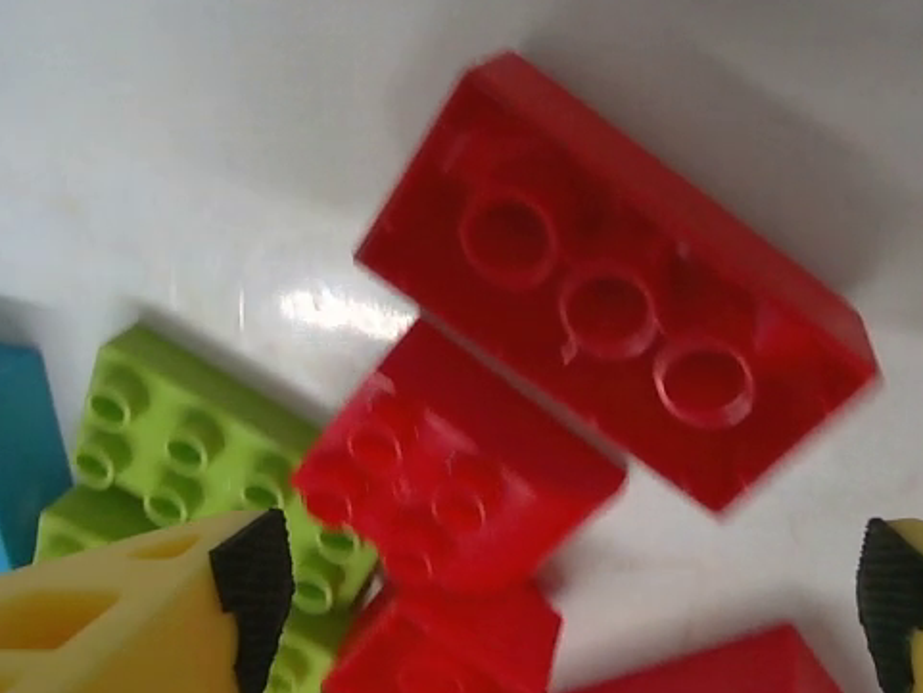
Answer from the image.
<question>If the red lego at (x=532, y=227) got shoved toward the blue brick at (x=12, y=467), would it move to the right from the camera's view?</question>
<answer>no</answer>
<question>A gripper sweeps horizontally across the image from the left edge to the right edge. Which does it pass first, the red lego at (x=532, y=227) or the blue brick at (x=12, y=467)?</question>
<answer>the blue brick</answer>
